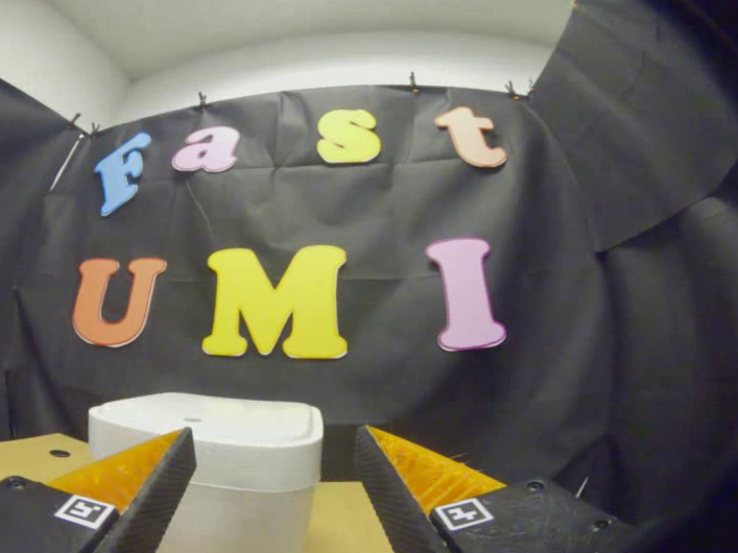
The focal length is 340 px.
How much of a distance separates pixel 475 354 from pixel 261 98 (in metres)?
1.175

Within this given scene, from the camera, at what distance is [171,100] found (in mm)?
1476

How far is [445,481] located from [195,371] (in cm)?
74.6

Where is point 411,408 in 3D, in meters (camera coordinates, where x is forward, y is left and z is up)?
(0.676, -0.108, -0.321)

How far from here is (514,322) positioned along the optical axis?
28.90 inches

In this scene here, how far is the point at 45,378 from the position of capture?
22.91 inches

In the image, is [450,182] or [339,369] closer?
[339,369]

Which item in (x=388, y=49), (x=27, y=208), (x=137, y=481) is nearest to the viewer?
(x=137, y=481)

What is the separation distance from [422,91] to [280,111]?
1.691 feet

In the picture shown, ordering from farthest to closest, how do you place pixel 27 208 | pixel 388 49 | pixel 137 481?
pixel 388 49 > pixel 27 208 > pixel 137 481

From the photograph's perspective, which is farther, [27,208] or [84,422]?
[27,208]

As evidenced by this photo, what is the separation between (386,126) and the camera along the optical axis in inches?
37.64

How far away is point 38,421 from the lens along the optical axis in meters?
0.532

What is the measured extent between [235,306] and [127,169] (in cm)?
73.7

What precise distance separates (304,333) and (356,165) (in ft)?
1.780

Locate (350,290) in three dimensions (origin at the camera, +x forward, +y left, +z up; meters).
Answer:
(0.769, 0.043, -0.037)

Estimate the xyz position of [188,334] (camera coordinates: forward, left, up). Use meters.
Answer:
(0.709, 0.432, -0.161)

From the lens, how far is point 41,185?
740mm

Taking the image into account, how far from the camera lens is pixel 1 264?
0.565 meters

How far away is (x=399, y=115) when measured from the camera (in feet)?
3.195

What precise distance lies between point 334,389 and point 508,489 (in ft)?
2.131

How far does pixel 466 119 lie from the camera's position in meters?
0.928
